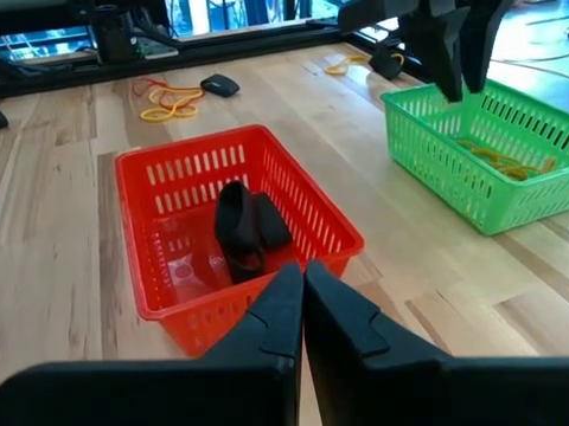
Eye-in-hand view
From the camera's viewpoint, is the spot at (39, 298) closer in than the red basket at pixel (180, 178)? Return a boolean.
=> True
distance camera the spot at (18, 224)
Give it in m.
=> 0.300 metres.
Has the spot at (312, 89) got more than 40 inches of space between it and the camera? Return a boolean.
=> False
